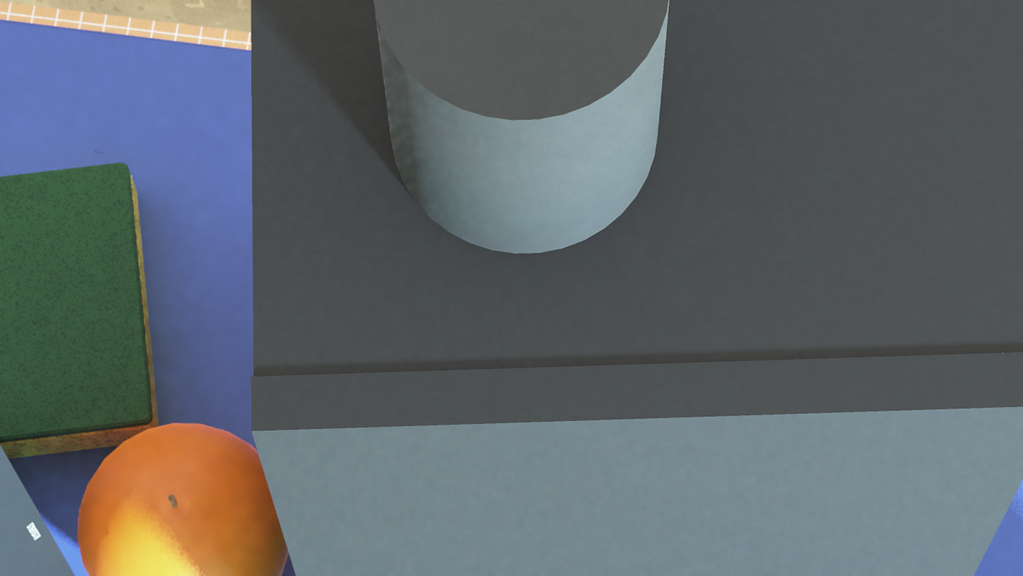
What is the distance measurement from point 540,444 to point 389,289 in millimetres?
50

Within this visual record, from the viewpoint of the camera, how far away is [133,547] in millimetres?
1224

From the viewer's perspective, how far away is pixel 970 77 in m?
0.799

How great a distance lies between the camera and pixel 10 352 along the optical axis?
1.287 meters

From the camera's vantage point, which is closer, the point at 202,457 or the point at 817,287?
the point at 817,287

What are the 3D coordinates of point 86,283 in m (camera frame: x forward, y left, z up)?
(1.295, 0.161, 0.002)

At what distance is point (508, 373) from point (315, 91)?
8.3 centimetres

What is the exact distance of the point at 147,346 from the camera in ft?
4.251

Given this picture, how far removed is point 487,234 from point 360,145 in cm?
4.1

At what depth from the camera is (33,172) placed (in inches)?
51.58

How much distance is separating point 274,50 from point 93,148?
551 millimetres

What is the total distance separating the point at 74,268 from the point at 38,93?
3.56 inches

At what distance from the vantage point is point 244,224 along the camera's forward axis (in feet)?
4.373

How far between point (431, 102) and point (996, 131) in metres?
0.153

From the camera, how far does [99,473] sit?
1.247 metres

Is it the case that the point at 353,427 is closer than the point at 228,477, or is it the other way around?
the point at 353,427

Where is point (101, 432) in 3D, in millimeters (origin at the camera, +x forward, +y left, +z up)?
(1285, 154, -54)

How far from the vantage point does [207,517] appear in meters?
1.224

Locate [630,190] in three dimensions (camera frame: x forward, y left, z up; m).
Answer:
(0.781, -0.027, 0.022)

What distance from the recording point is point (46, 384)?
128.3cm
